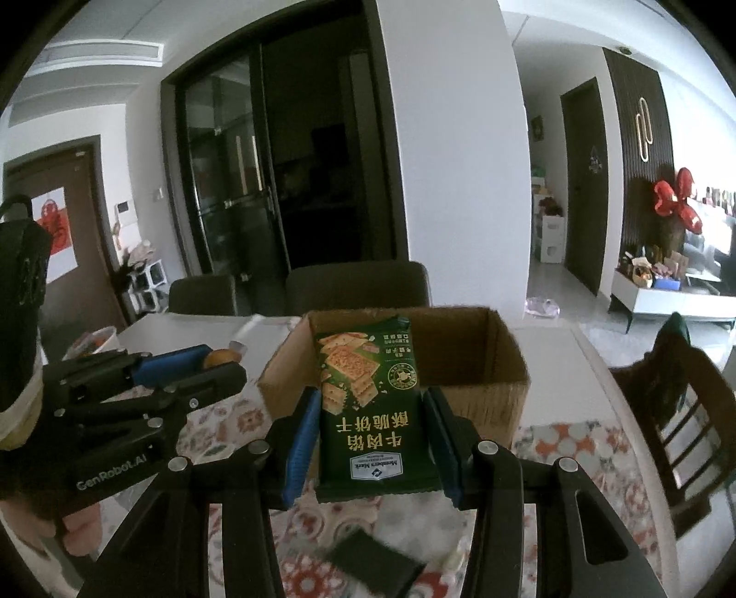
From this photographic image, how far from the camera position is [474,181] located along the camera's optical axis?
110.3cm

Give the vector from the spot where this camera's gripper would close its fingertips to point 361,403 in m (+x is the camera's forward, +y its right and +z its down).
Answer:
(-0.015, -0.006, 0.000)

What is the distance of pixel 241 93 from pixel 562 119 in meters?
3.241

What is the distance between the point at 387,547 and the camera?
0.205m

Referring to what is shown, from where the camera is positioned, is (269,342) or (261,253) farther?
(261,253)

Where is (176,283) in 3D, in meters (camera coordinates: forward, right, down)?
(0.848, -0.713, -0.121)

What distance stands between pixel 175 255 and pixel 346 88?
1.600 m

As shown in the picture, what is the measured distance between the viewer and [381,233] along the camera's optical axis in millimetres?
1465

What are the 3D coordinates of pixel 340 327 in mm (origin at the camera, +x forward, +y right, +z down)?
(354, -40, 13)

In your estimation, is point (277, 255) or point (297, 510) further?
point (277, 255)

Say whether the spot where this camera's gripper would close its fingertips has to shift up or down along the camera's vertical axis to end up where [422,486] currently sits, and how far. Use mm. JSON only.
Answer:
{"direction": "down", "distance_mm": 30}

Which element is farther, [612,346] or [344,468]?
[612,346]

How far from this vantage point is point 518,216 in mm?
1126

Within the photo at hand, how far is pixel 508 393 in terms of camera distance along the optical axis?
193 mm

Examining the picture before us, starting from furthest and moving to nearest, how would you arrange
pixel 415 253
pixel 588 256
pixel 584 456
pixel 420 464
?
pixel 588 256 → pixel 415 253 → pixel 584 456 → pixel 420 464

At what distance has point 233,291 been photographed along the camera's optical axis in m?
0.773

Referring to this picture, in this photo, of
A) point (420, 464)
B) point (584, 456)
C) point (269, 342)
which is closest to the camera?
point (420, 464)

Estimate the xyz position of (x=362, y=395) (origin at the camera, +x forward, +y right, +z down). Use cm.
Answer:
(11.7, -0.4, 3.3)

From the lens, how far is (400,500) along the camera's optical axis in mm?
262

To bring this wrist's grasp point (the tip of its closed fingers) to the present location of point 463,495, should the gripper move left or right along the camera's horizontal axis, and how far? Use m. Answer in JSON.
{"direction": "right", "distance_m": 0.023}

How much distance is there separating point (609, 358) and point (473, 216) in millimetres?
1338

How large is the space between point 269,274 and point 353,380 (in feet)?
5.715

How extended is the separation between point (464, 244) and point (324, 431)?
1.286m

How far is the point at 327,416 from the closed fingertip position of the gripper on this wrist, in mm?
27

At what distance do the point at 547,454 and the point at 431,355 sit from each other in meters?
0.204

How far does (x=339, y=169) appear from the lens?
4.608ft

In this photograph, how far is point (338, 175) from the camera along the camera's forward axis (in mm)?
1420
